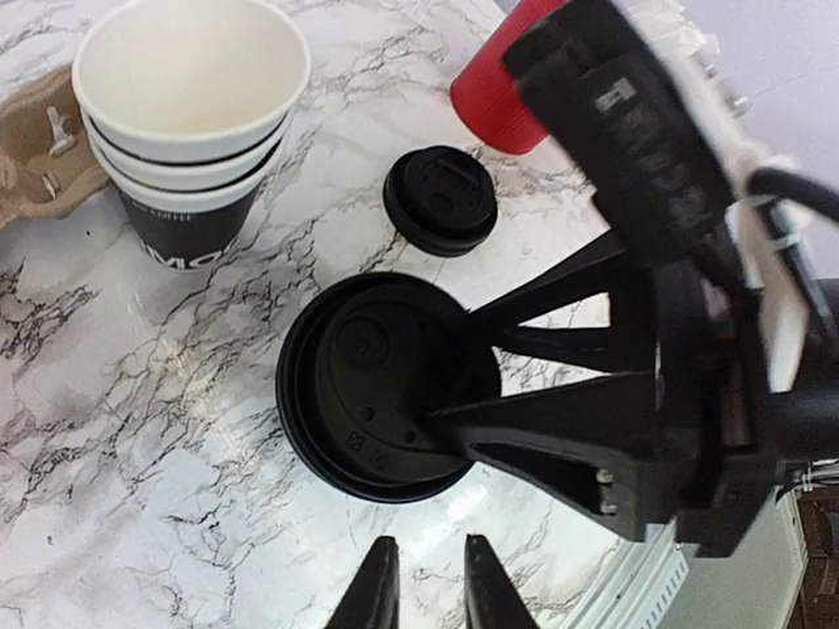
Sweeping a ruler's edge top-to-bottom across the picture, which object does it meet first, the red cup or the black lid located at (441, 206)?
the red cup
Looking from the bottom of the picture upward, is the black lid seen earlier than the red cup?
yes
